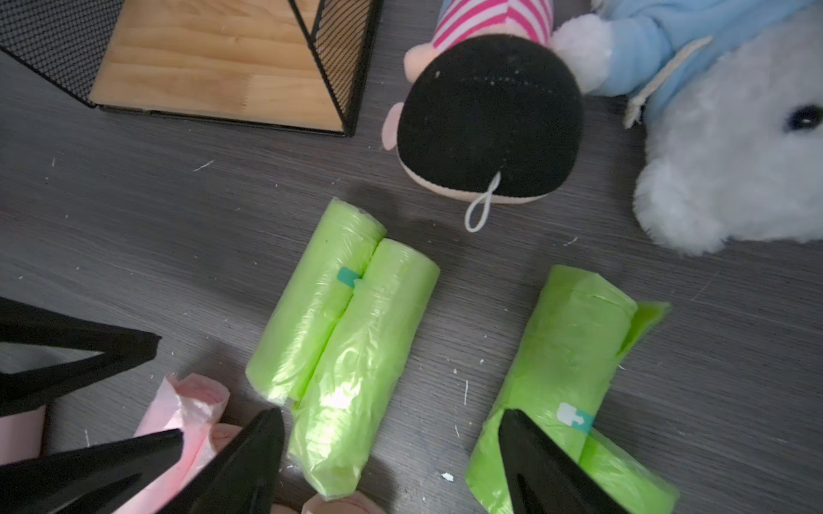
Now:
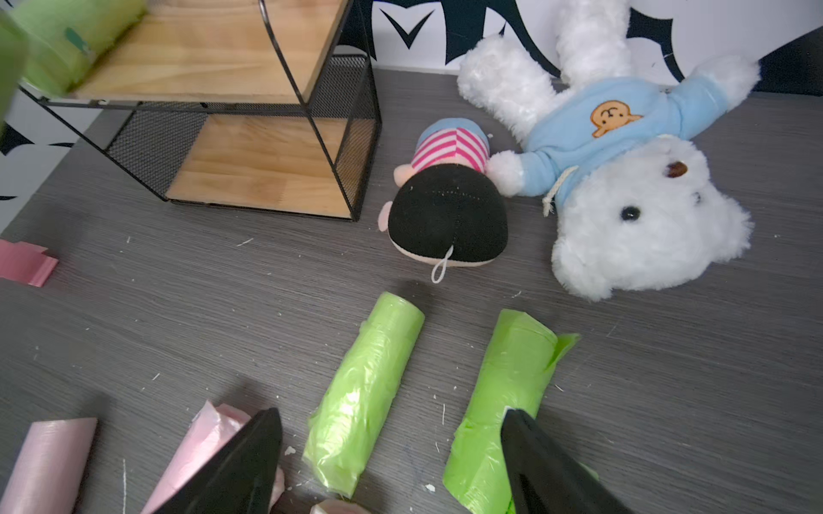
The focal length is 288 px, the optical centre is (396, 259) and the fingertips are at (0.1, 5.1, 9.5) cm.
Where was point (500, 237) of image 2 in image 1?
[568, 159]
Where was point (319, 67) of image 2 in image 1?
out of view
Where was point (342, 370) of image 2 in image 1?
[335, 349]
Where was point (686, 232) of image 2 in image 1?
out of view
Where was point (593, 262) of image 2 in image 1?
[706, 198]
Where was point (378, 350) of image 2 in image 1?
[383, 323]
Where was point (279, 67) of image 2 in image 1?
out of view
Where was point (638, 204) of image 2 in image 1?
[821, 101]
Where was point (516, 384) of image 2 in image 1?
[576, 370]
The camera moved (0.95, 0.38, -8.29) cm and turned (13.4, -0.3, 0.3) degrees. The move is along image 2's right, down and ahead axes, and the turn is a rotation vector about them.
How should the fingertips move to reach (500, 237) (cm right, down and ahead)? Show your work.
In image 1: (568, 159)
Lens distortion: small
Without the rotation = (568, 159) rotated by (-13.4, 0.3, -0.3) degrees = (561, 229)
Disparity in x = 561 − 500 = 61 px
Pixels from centre = 561 − 396 = 165 px
Depth = (focal length × move right − pixels from centre × move ahead) / disparity = (288 × 0.95 − 165 × (-8.29)) / 61 = (273.6 − (-1367.85)) / 61 = 1641.45 / 61 = 26.9 cm
Right of the camera ≈ 9.8 cm
Down from the camera ≈ -1.9 cm
From the fingertips = (right, down, depth) − fingertips = (9.8, -1.9, 26.9) − (0.1, 5.1, 9.5) = (9.7, -7.0, 17.4) cm
Between the fingers? no
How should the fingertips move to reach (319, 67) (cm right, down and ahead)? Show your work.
In image 1: out of view, so can't triangulate
Depth ≈ 23.8 cm
Right of the camera ≈ -6.3 cm
Down from the camera ≈ -14.8 cm
From the fingertips = (right, down, depth) − fingertips = (-6.3, -14.8, 23.8) − (0.1, 5.1, 9.5) = (-6.4, -19.9, 14.3) cm
Between the fingers? no
